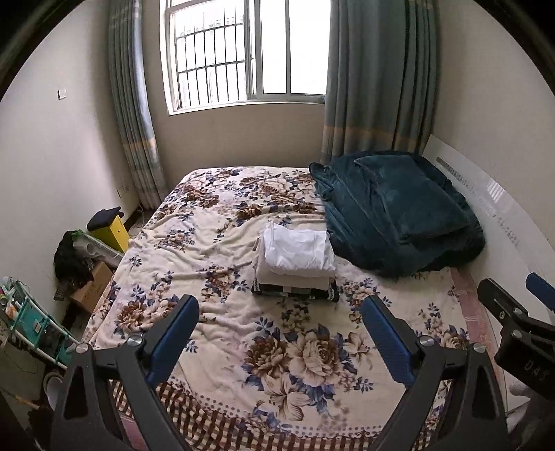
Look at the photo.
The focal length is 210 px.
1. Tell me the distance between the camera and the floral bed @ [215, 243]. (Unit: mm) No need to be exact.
Measured from the camera, the floral bed @ [215, 243] is 1019 millimetres away.
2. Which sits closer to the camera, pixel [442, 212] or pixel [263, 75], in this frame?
The nearer to the camera, of pixel [442, 212] and pixel [263, 75], is pixel [442, 212].
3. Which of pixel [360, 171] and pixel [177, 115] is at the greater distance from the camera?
Of pixel [360, 171] and pixel [177, 115], the one sitting further away is pixel [177, 115].
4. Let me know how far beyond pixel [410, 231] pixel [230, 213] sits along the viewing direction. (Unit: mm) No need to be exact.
The camera's distance to pixel [230, 213] is greater than its distance to pixel [410, 231] by 392 millimetres.
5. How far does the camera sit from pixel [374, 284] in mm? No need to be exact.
Pixel [374, 284] sits 837 millimetres from the camera.
